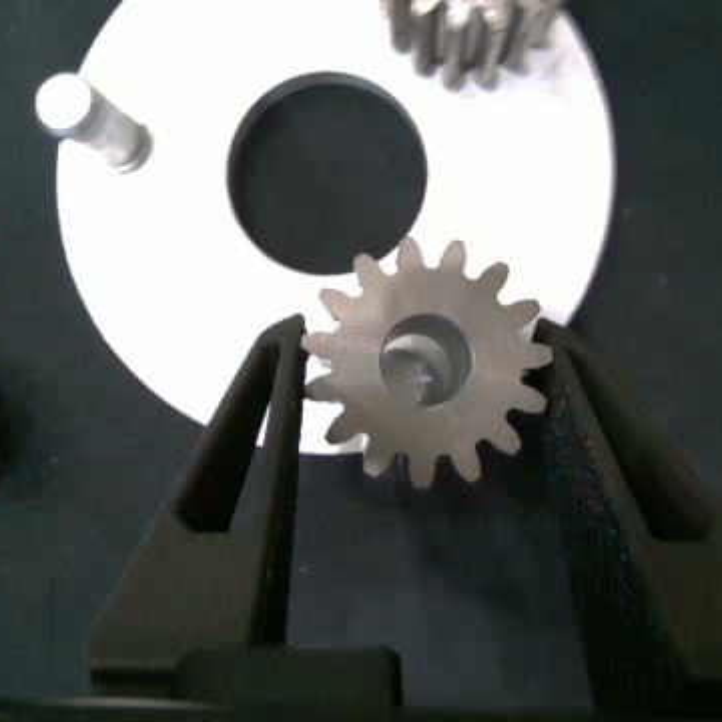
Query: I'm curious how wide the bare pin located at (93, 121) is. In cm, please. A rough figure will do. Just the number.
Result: 1
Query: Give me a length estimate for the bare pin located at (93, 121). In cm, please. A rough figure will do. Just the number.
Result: 3
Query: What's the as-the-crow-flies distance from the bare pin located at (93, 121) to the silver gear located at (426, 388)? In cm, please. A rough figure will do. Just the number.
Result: 9
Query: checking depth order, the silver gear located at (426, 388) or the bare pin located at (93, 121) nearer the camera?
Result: silver gear
